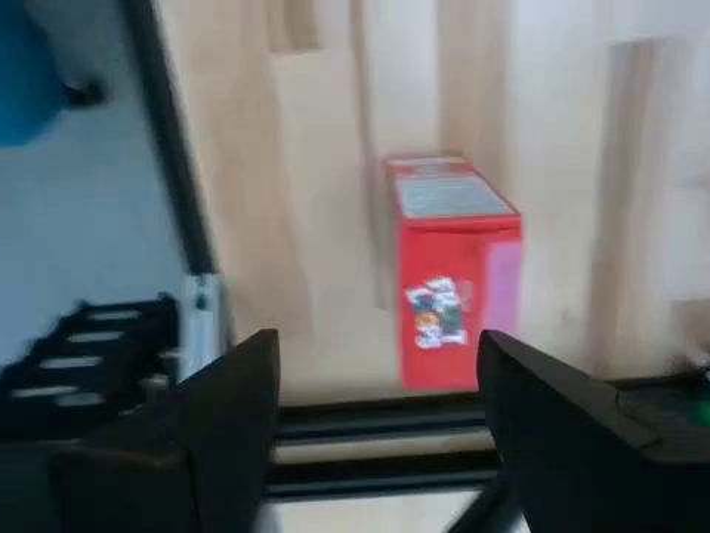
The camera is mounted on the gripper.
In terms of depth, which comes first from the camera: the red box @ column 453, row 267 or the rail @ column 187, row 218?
The red box.
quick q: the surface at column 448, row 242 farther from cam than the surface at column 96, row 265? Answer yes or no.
No.
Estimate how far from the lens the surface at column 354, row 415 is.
13.5 inches.
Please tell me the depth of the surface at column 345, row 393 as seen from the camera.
13.7 inches.
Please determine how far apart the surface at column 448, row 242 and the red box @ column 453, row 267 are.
0.4 inches.
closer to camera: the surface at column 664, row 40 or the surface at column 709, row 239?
The surface at column 664, row 40.
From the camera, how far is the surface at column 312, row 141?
10.7 inches.
